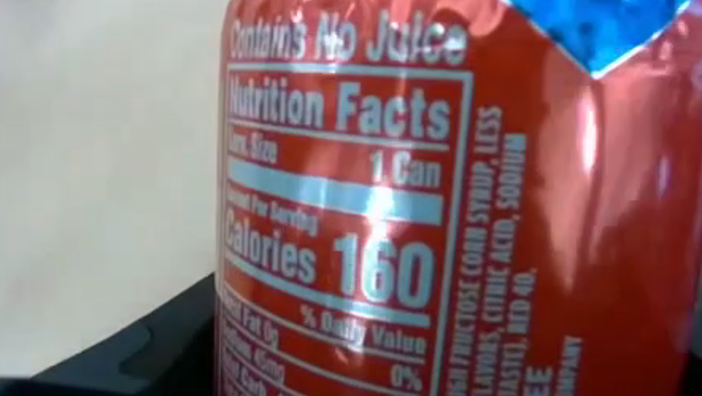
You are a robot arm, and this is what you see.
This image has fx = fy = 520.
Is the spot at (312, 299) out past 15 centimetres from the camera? No.
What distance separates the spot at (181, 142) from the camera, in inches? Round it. About 6 inches.
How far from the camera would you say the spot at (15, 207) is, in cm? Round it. About 14 centimetres.
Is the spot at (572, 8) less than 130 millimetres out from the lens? Yes.
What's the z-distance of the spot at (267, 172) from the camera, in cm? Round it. About 6 centimetres.
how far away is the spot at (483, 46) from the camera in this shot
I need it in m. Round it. About 0.05 metres.
